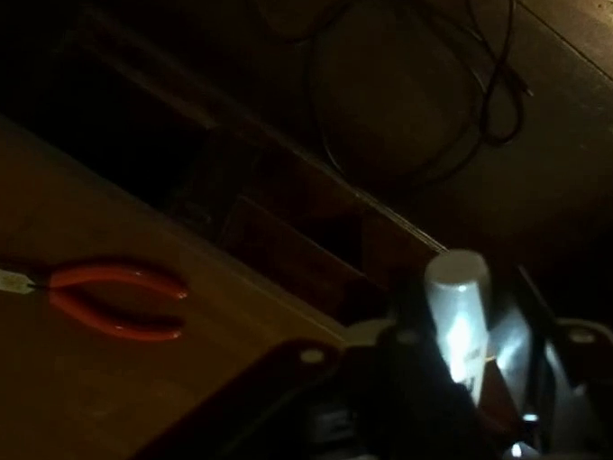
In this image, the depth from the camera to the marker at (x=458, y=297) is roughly 14 cm.
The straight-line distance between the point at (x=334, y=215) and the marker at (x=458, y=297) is 52 cm.
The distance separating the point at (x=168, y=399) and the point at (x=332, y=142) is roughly 30 cm.
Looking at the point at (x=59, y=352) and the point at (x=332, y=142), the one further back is the point at (x=332, y=142).
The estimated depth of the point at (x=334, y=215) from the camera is 66 cm.
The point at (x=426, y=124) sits 63 cm from the camera.
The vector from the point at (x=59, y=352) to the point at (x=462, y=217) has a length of 40 cm.
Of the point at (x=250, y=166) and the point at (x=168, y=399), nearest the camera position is the point at (x=168, y=399).
